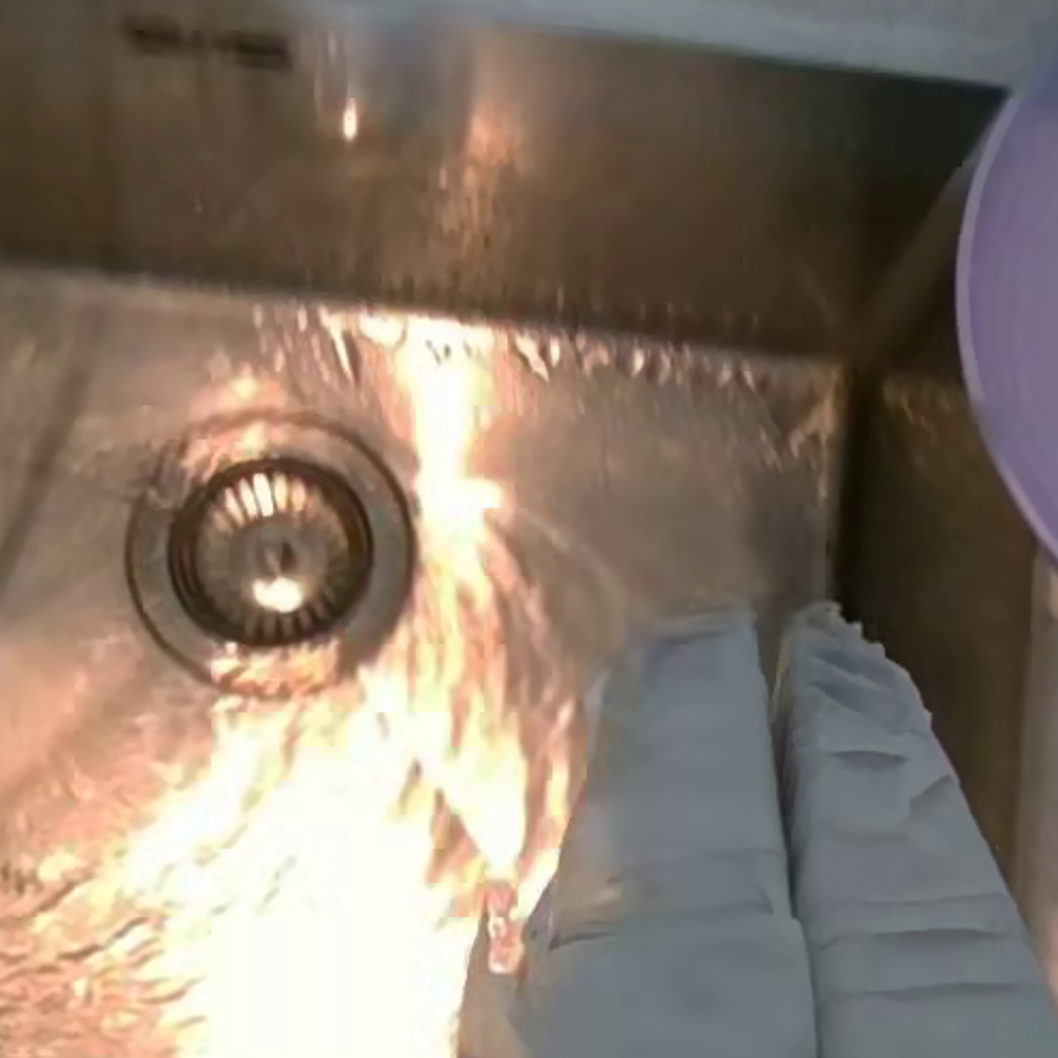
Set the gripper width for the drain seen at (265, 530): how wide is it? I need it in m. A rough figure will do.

0.12

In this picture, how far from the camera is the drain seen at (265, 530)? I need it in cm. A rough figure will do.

59

